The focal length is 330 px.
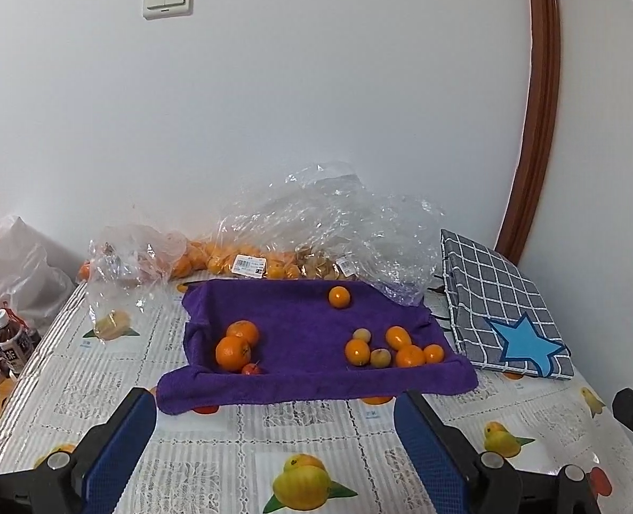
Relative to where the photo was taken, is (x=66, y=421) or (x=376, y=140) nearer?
(x=66, y=421)

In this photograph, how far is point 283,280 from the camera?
0.516 metres

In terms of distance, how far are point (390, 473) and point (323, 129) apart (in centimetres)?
56.5

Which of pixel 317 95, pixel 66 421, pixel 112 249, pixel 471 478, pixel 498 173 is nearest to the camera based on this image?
pixel 471 478

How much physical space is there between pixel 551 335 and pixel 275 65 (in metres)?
0.691

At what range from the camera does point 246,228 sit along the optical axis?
23.93 inches

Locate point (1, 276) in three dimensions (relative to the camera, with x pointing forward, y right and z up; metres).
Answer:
(0.396, -0.579, -0.010)

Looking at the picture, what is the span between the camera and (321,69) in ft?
1.774

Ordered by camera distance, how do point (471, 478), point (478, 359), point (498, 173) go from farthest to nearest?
point (498, 173) → point (478, 359) → point (471, 478)

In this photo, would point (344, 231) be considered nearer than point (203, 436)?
No

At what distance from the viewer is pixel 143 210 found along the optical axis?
1.943ft

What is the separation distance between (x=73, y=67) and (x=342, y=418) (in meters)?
0.744

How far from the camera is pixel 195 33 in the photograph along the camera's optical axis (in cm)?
46.1

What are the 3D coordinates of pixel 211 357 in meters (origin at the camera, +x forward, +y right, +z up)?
(0.361, -0.124, -0.119)

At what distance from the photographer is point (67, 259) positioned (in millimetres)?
593

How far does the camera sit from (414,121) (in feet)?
2.024

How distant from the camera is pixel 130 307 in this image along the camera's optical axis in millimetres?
437

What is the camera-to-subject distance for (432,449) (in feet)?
0.255

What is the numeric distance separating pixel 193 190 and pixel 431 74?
54.0 centimetres

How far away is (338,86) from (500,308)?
50.5 cm

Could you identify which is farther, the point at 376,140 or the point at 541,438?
the point at 376,140

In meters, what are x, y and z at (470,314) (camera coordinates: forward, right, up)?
(0.516, 0.269, -0.090)

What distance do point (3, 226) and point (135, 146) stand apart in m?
0.313
